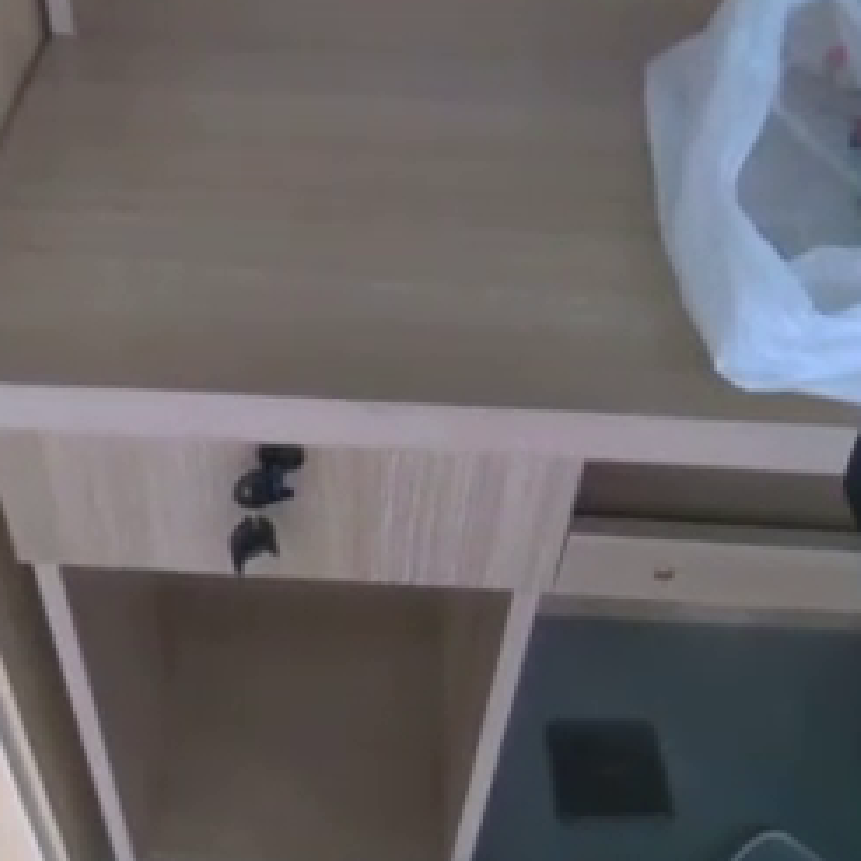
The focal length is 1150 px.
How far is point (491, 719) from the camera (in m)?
0.739
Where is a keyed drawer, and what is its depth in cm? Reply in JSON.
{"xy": [404, 516], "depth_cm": 57.2}
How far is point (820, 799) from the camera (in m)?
1.104
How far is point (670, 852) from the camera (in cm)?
107.3
